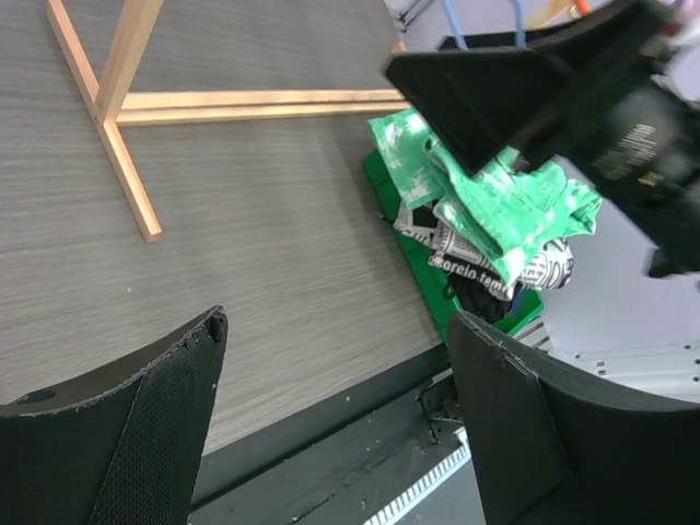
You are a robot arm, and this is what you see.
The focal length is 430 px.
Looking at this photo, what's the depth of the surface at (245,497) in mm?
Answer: The depth of the surface at (245,497) is 417 mm.
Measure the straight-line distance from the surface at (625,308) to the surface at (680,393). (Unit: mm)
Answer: Between the surface at (625,308) and the surface at (680,393), the distance is 156 mm.
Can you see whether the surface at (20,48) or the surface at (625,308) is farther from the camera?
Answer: Of the surface at (20,48) and the surface at (625,308), the more remote from the camera is the surface at (625,308).
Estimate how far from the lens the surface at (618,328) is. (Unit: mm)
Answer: In this image, the depth of the surface at (618,328) is roughly 778 mm.
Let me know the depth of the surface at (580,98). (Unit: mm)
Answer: The image puts the surface at (580,98) at a depth of 193 mm.
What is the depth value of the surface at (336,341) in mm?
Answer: Seen from the camera, the surface at (336,341) lies at a depth of 545 mm.
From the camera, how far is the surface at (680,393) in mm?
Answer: The camera is separated from the surface at (680,393) by 693 mm.
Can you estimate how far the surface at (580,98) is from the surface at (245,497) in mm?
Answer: The surface at (580,98) lies at a distance from the surface at (245,497) of about 430 mm.
